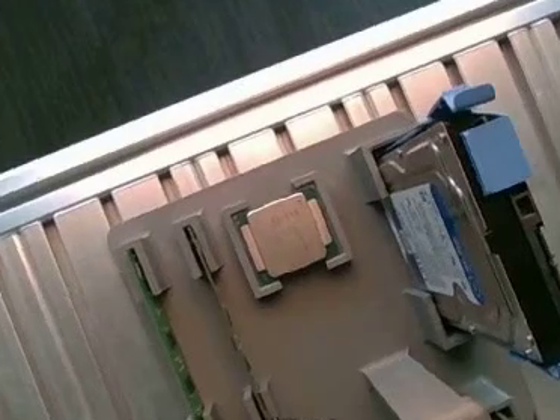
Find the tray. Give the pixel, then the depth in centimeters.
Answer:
(324,337), 37.1 centimeters

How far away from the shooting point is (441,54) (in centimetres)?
39.0

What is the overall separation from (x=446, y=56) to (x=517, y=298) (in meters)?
0.214

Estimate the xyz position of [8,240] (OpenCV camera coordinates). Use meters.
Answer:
(-0.173, 0.019, 0.375)

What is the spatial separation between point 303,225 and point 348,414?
12.2 cm

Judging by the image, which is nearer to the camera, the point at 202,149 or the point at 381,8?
the point at 202,149

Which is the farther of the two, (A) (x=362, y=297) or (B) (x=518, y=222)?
(A) (x=362, y=297)

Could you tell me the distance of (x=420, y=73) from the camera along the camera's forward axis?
389mm

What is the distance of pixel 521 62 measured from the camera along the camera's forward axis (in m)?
0.393

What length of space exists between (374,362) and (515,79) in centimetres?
20.8

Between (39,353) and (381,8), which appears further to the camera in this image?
(381,8)

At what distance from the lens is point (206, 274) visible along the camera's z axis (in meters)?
0.353

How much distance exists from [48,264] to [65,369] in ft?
0.221

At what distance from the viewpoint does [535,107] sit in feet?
1.289

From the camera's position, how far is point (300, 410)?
0.368 m

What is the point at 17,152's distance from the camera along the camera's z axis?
119.8 centimetres

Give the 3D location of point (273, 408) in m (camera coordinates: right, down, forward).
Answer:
(-0.004, 0.117, 0.350)

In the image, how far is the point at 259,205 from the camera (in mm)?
373
